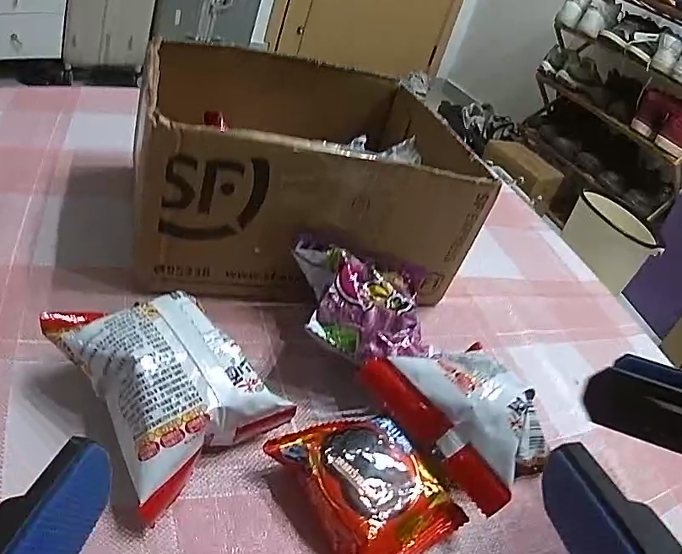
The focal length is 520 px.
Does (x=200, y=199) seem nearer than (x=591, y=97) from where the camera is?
Yes

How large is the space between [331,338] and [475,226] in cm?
14.0

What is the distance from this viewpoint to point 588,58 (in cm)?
218.9

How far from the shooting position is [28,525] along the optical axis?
73mm

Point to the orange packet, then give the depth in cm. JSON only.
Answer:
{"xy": [375, 499], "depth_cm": 23.6}

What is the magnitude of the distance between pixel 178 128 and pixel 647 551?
284 mm

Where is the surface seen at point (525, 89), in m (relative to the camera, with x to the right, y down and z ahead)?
(1.096, -1.118, 2.823)

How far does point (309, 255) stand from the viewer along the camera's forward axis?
13.22 inches

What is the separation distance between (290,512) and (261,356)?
11.1 centimetres

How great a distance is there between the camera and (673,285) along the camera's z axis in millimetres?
1734

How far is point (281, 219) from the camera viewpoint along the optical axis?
329 mm

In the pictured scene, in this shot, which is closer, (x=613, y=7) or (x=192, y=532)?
(x=192, y=532)

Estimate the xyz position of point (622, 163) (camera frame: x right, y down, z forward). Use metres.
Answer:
(1.287, -0.530, 2.096)

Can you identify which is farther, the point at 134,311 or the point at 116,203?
the point at 116,203

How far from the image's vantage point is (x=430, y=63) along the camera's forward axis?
131.74 inches

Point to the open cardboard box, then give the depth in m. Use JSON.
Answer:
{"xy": [257, 220], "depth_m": 0.326}

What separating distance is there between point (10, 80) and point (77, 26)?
0.37 metres

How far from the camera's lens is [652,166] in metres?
1.98

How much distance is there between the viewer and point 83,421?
256 mm
